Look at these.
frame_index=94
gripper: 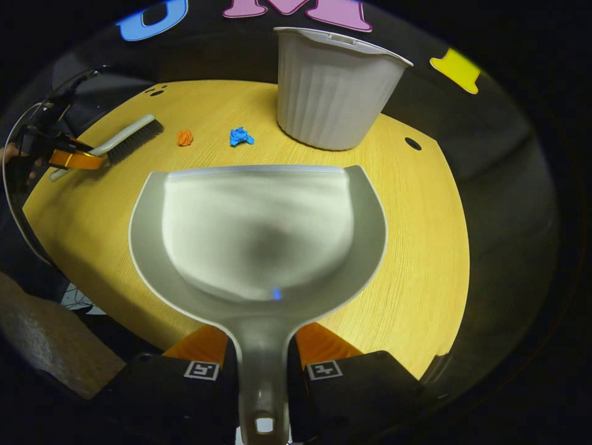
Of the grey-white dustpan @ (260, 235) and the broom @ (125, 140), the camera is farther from the broom.
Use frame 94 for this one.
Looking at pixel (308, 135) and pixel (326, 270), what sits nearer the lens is pixel (326, 270).
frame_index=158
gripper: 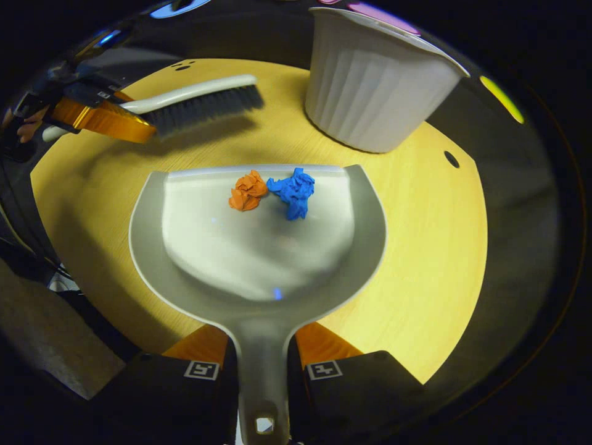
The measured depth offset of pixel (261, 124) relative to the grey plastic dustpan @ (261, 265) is 0.10 metres.
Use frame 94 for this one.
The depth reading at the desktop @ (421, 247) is 0.27 metres.
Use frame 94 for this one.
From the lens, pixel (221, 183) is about 0.16 metres away.
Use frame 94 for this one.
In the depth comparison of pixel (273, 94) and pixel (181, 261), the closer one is pixel (181, 261).
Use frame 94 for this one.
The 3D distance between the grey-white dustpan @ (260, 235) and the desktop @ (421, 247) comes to 0.26 metres.
